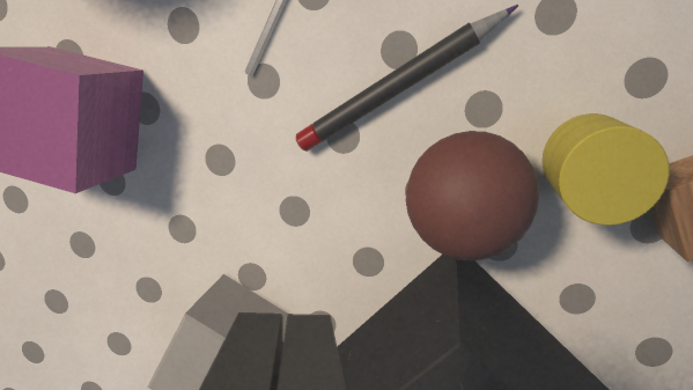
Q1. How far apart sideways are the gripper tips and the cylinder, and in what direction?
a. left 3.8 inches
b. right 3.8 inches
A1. b

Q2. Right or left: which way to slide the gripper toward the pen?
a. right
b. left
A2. a

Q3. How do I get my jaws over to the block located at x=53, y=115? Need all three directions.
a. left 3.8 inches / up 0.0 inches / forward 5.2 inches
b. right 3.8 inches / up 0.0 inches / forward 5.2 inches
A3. a

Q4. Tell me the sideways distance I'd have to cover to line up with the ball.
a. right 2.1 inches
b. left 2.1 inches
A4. a

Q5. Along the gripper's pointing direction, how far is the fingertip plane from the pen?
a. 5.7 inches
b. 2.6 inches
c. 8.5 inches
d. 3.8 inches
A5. a

